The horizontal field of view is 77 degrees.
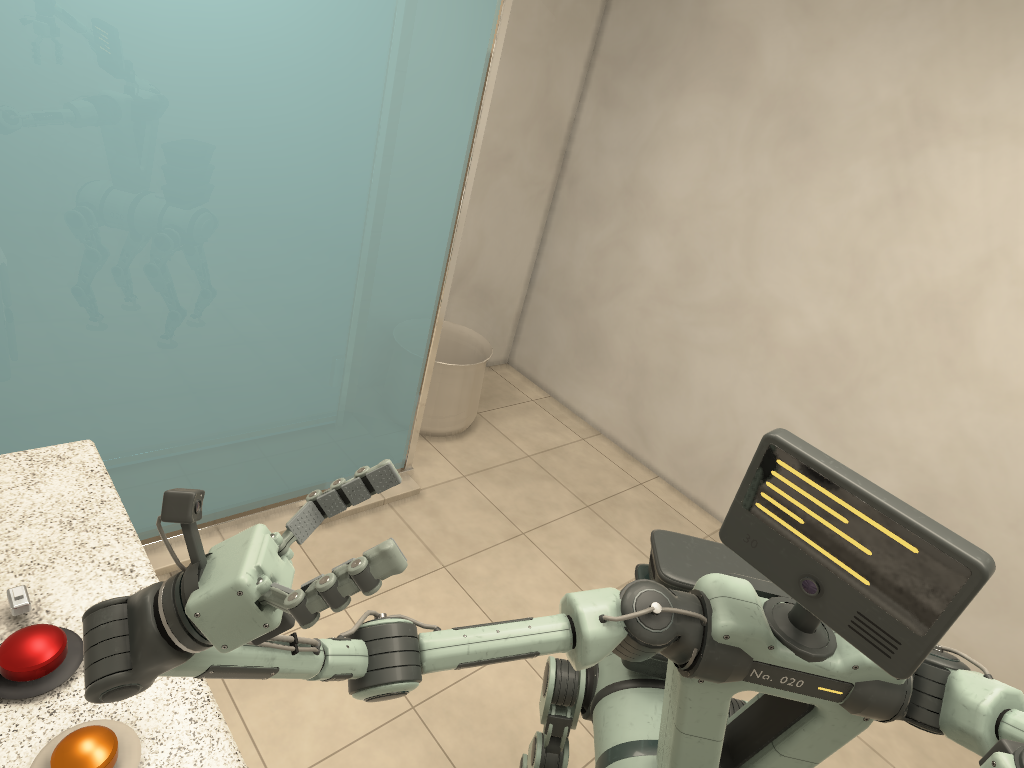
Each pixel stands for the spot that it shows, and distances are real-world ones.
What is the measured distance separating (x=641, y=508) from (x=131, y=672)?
2651 millimetres

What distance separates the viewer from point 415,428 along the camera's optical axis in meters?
2.588

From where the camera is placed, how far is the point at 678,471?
10.316 feet

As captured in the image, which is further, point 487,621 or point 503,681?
point 487,621

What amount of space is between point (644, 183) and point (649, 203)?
9.8cm

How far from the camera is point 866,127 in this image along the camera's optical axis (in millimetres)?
2334

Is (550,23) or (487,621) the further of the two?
(550,23)

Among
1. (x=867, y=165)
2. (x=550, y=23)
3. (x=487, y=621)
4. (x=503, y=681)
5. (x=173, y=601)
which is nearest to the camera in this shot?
(x=173, y=601)

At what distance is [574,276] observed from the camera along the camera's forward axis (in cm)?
344.5

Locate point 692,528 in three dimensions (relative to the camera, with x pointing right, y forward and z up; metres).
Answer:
(0.818, 2.917, -0.655)

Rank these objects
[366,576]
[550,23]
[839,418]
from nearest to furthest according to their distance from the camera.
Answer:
[366,576], [839,418], [550,23]

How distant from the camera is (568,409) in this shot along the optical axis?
11.865 ft

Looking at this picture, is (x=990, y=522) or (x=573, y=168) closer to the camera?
(x=990, y=522)

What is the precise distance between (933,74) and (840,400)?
1174 millimetres

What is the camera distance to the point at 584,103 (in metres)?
3.231

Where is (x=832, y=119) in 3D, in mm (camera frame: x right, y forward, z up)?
(1201, 2412, 991)

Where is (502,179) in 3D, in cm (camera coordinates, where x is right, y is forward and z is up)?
(-4.7, 318.3, 101.1)

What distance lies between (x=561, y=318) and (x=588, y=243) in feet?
1.455

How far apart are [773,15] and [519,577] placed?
7.787ft

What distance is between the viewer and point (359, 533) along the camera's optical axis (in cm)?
237.2

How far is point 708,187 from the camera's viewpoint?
9.230 feet

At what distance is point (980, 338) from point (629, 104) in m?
1.780

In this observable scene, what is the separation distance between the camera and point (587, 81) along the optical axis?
125.91 inches
